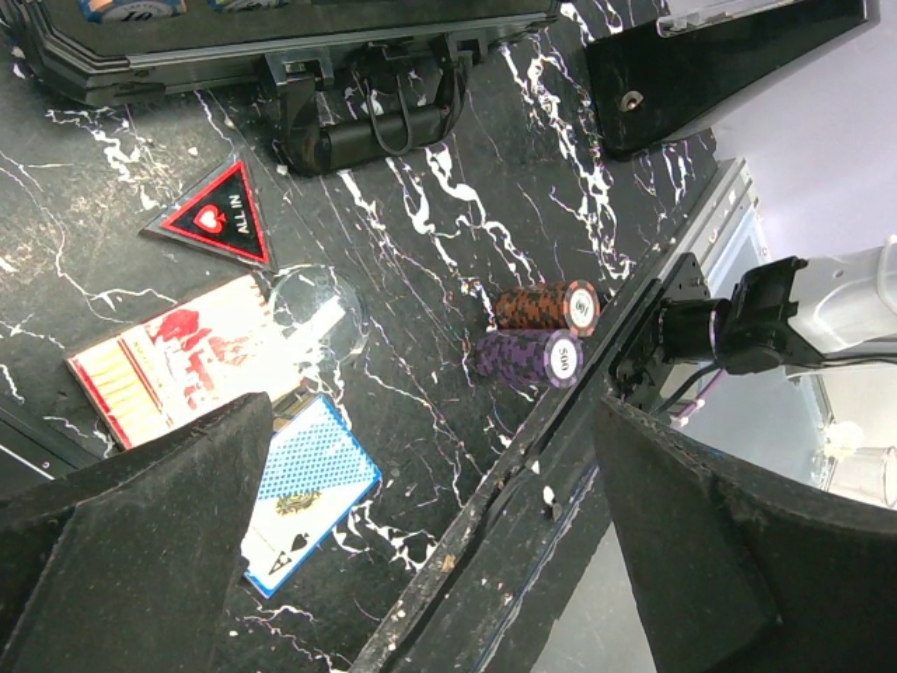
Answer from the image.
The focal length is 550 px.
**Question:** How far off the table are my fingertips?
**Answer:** The drop is 18.3cm.

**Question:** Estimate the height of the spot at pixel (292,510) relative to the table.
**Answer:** Its height is 2.2cm.

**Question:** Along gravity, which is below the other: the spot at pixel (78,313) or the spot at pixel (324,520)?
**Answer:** The spot at pixel (78,313) is lower.

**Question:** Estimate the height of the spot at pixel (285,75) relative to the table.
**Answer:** It's 4.7cm up.

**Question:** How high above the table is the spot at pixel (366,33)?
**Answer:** Its height is 5.3cm.

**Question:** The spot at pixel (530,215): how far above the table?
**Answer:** Its height is 0.0cm.

